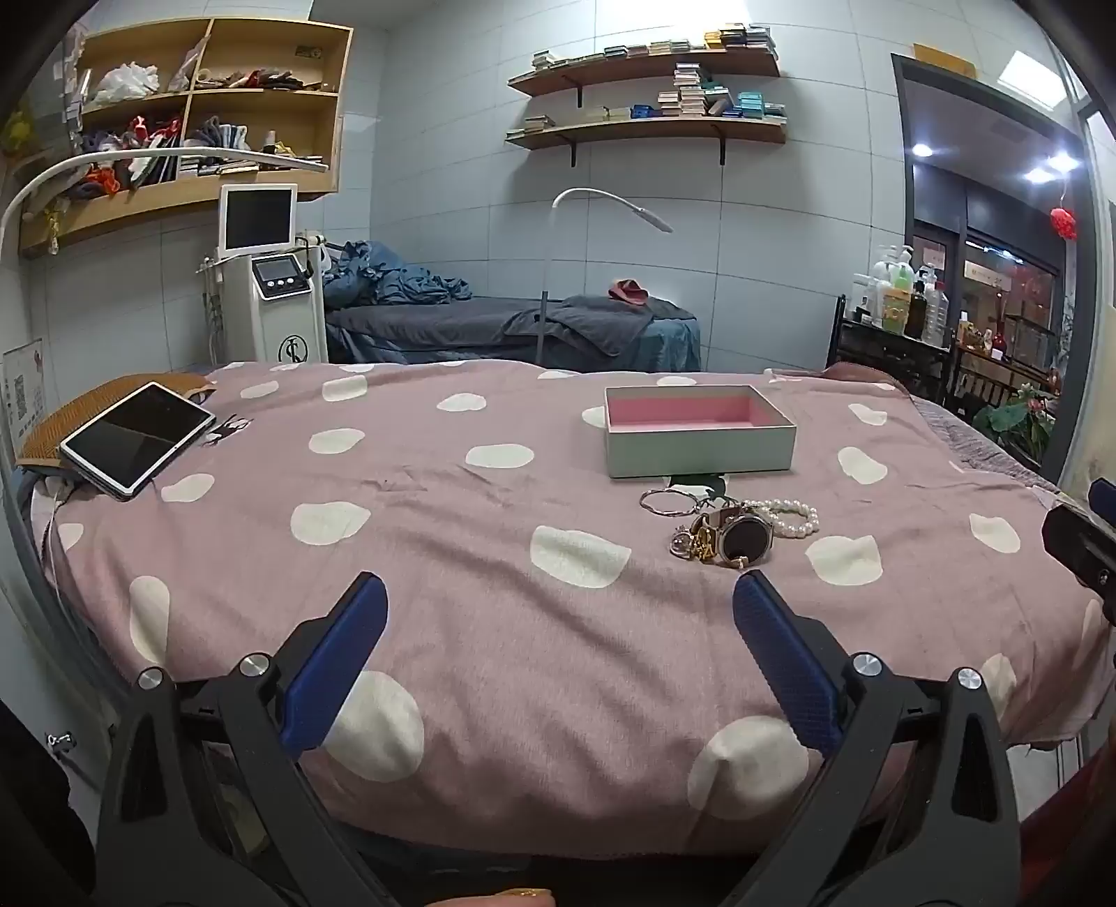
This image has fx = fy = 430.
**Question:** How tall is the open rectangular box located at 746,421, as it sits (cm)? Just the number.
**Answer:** 5.5

